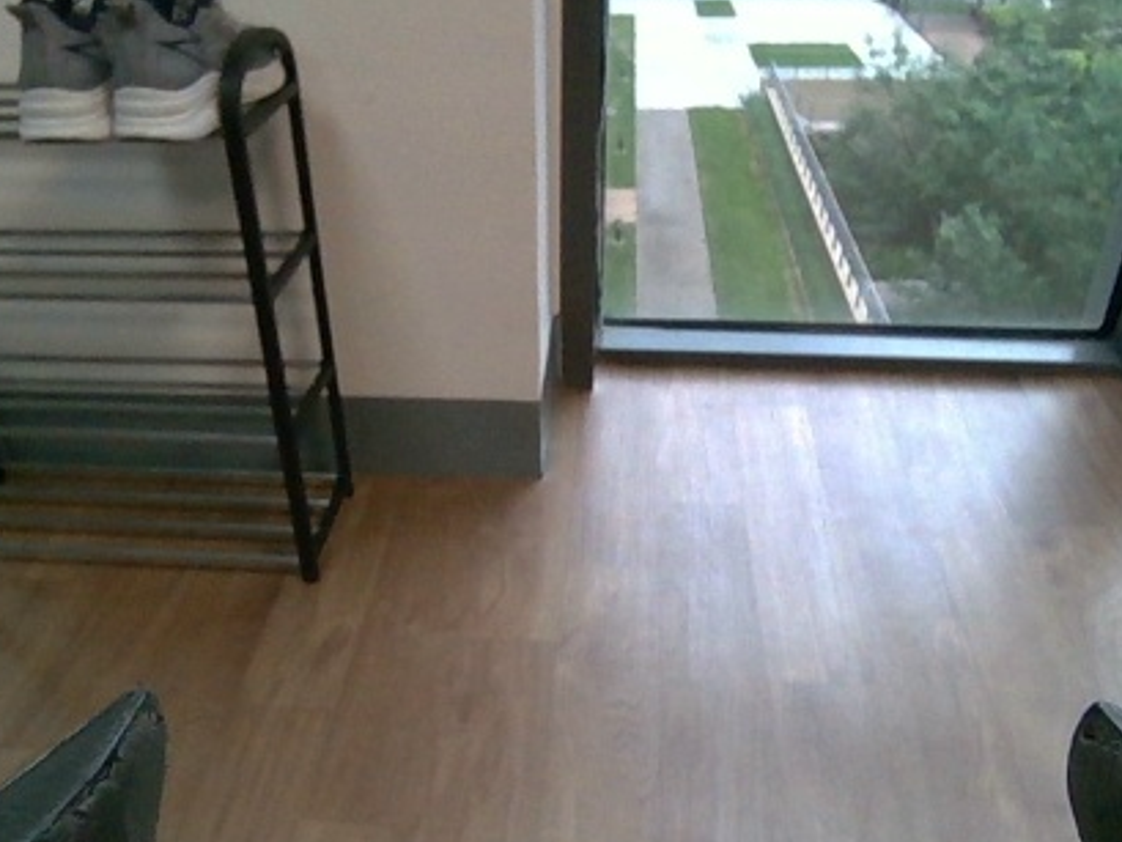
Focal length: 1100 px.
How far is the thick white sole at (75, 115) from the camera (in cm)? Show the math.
Physical size ≈ 7.8 cm
Edges: (20, 115), (111, 115)
Size in the image = 111 - 20 = 91 px
Distance = focal length × physical size / size in the image = 1100 × 7.8 / 91 = 94.3 cm
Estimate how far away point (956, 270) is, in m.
1.560
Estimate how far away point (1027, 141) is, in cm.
145.7
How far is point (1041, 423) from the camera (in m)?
1.513
